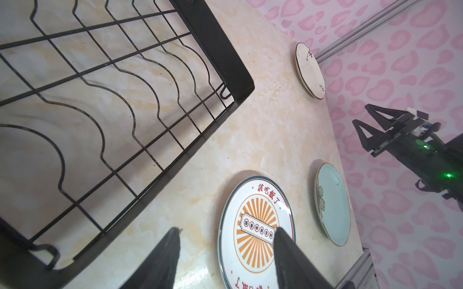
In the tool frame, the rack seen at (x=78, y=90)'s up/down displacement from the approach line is 2.3 in up.
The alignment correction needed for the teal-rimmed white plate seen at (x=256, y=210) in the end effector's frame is 2.3 in right and 5.4 in down.
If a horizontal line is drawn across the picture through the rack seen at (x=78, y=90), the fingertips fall below it.
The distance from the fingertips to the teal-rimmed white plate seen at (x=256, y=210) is 8.2 in.
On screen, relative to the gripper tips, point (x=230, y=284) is lower.
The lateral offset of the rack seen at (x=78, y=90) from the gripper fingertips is 5.8 in left.
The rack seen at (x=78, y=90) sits 6.5 in from the camera.
